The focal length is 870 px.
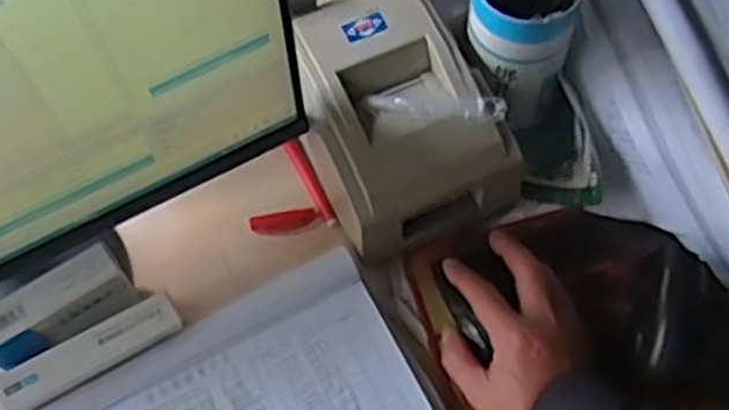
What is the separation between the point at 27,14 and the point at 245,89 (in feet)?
0.57

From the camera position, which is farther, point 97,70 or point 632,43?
point 632,43

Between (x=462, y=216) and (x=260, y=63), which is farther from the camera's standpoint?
(x=462, y=216)

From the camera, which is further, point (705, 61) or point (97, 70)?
point (705, 61)

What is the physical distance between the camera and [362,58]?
0.62 m

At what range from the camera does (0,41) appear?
41.3 centimetres

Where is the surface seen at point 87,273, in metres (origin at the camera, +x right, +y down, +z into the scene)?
(-0.191, 0.047, 0.595)

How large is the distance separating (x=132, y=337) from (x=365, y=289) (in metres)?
0.17

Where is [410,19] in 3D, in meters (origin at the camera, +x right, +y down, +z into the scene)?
(0.033, -0.133, 0.632)

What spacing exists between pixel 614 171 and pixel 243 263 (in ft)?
0.98

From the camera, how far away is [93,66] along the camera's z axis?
46.3 cm

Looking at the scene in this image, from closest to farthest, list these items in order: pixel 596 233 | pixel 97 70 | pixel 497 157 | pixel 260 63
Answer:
pixel 97 70, pixel 260 63, pixel 497 157, pixel 596 233

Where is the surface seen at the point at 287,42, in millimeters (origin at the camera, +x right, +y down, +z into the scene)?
(-47, -99, 537)

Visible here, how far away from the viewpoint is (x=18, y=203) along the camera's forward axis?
0.53 m

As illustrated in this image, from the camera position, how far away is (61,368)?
22.39 inches

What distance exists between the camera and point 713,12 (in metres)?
0.66

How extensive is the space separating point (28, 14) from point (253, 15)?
0.13 meters

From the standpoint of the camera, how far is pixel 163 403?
0.61 meters

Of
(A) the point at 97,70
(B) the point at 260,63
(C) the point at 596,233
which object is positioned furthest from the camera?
(C) the point at 596,233

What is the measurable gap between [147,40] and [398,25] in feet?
0.72

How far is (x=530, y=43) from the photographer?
0.63m

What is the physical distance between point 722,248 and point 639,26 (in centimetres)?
17.7

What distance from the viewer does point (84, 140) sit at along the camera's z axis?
0.51m
